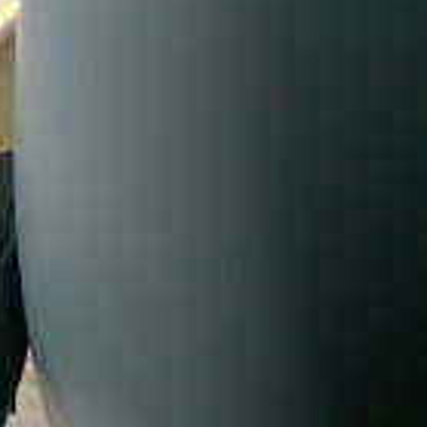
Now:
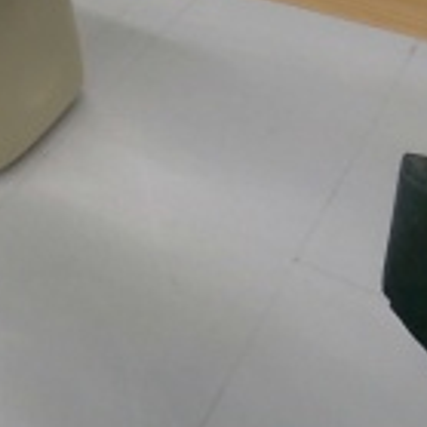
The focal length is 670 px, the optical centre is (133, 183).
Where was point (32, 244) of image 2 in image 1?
out of view
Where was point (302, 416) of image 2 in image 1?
out of view
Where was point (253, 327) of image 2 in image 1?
out of view
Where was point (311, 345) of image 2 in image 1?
out of view
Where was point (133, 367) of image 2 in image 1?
out of view
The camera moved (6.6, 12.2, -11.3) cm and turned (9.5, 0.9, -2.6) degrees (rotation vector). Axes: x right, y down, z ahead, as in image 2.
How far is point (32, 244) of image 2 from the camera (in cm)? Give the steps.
Same point in image 1: out of view, so can't triangulate
Estimated depth ≈ 27.0 cm
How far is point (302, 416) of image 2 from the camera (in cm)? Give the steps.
Same point in image 1: out of view, so can't triangulate
Estimated depth ≈ 21.3 cm
